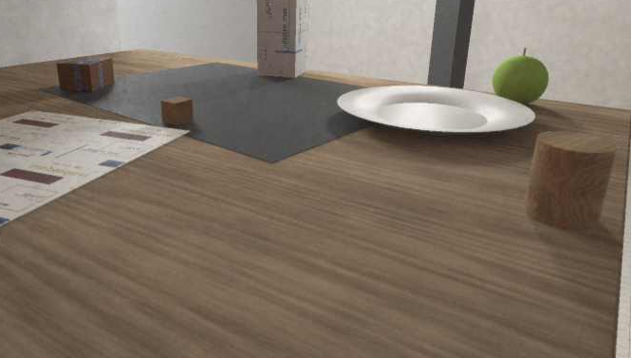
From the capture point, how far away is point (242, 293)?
0.831 ft

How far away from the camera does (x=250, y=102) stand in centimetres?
63.2

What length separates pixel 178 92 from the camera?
672mm

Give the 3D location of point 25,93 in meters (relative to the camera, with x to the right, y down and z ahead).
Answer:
(-0.388, -0.114, 0.647)

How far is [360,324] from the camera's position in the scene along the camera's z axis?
9.28 inches

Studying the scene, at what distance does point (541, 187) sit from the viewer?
0.336m

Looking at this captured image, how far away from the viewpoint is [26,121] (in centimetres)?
52.3

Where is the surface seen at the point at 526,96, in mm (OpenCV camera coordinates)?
(261, -103, 635)

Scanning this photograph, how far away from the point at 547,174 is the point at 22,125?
0.490m

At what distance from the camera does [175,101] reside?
526 millimetres

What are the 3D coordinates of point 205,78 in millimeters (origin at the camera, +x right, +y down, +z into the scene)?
(-172, -157, 770)

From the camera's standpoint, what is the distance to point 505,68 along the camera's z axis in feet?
2.092

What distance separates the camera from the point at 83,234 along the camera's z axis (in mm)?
303
